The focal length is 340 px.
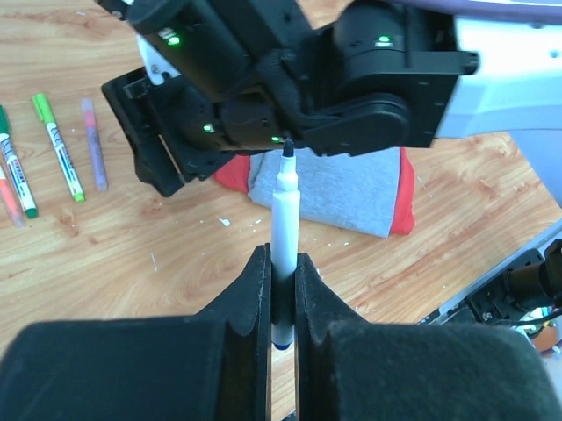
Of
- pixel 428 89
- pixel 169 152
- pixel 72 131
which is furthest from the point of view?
pixel 72 131

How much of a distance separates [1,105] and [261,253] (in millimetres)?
414

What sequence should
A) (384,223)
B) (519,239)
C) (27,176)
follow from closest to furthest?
(27,176)
(384,223)
(519,239)

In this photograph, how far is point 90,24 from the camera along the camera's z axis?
457 millimetres

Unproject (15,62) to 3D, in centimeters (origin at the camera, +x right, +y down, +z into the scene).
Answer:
(-32.3, -18.0, 40.4)

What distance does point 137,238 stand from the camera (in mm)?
379

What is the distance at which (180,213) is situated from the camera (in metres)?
0.406

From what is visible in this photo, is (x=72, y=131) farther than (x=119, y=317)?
Yes

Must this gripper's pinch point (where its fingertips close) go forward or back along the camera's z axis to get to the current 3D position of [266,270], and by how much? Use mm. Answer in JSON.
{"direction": "back", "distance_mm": 35}

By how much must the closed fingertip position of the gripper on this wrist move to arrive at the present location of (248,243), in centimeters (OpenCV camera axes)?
(-4.6, 1.8, 27.2)

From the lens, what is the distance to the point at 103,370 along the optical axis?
3.2 cm

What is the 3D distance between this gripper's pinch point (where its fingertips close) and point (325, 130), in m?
0.075

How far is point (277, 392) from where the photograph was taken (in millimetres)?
96

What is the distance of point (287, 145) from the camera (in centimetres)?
10.5

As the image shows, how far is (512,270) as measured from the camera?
53.2 centimetres

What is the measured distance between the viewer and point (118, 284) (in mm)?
356

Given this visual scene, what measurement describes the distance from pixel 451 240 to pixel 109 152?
0.500 m

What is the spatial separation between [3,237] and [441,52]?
40.8 cm

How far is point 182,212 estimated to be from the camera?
0.406 meters

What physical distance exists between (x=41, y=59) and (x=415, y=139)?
0.459 metres

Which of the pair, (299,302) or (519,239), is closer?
(299,302)

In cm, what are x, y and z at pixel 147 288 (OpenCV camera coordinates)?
(-14.8, 8.0, 36.4)

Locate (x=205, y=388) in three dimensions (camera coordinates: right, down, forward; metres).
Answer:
(-0.008, 0.017, 0.032)

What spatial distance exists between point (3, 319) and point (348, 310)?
0.366m

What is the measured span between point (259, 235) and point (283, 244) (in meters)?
0.317

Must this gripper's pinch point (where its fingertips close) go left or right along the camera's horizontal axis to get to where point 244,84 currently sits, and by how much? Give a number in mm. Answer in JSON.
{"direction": "left", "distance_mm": 22}

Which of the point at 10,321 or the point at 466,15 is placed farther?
the point at 10,321
